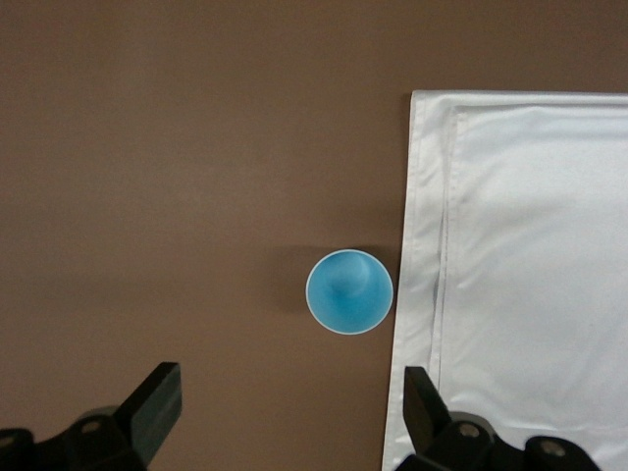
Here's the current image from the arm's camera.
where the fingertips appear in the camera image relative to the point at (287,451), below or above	Above.
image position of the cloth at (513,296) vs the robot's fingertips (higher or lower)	Higher.
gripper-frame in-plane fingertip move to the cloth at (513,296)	Right by 22.4 centimeters, down by 2.2 centimeters.
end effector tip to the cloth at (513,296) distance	33.5 centimeters.
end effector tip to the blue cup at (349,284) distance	25.8 centimeters.
